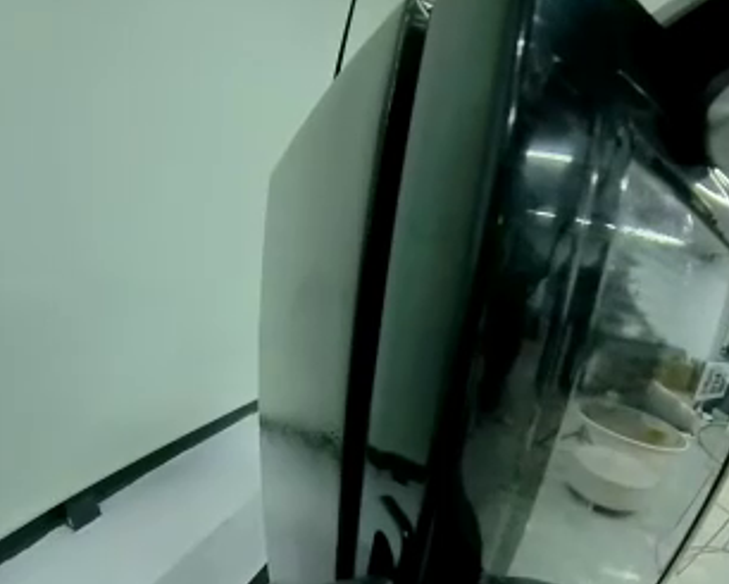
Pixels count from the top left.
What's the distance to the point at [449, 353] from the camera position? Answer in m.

~0.081 meters.

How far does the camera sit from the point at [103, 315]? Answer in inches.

~25.4 inches.

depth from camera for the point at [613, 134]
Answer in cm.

~8.9 centimeters.

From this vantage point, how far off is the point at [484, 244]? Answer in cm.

~7.7 centimeters.

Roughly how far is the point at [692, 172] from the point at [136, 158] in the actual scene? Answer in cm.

~82.9 centimeters.

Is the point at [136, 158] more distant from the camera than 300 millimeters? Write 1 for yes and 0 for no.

1

